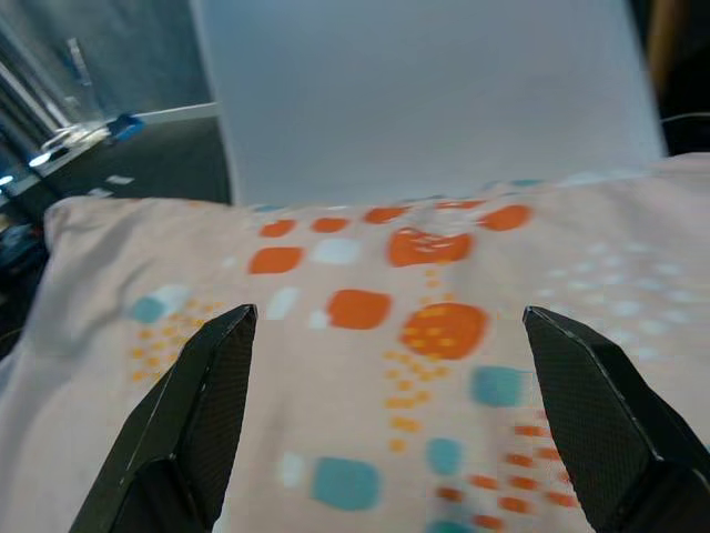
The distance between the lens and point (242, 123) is 47.5cm.
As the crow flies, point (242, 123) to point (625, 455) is 46.9cm.
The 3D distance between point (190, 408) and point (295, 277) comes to 19.5cm.
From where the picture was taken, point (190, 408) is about 7.3cm away.
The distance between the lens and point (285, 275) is 27.0cm.
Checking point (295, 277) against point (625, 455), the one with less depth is point (625, 455).
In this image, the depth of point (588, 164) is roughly 33.4cm.
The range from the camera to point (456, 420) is 18.8cm.
